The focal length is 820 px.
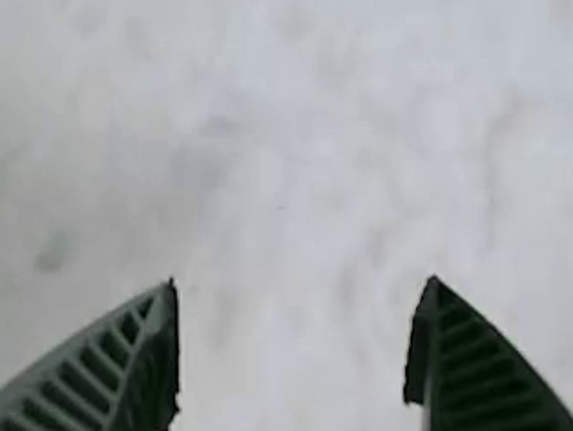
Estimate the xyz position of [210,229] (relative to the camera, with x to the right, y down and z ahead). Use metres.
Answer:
(-0.018, 0.003, 0.196)

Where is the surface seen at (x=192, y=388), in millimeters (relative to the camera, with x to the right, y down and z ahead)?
(-21, 39, 187)

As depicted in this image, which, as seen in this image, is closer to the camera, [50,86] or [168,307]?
[168,307]

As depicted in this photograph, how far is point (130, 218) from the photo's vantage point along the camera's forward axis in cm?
19.6

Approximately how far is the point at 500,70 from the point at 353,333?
7.6 cm

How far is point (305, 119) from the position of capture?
0.667ft

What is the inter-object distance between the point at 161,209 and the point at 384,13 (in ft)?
0.249

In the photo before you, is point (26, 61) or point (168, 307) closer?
point (168, 307)

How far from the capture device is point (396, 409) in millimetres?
188

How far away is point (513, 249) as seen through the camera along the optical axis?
197 mm

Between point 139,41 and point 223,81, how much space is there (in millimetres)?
25

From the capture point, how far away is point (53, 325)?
0.190m

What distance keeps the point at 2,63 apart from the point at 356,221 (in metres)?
0.098

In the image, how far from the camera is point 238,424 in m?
0.186

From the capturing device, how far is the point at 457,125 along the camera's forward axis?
20.4 centimetres

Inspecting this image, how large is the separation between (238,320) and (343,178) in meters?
0.043

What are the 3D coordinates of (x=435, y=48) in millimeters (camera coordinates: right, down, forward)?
(37, -42, 209)

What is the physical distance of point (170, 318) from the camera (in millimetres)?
119

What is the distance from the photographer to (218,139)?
0.661 feet

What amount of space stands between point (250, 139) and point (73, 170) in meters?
0.044
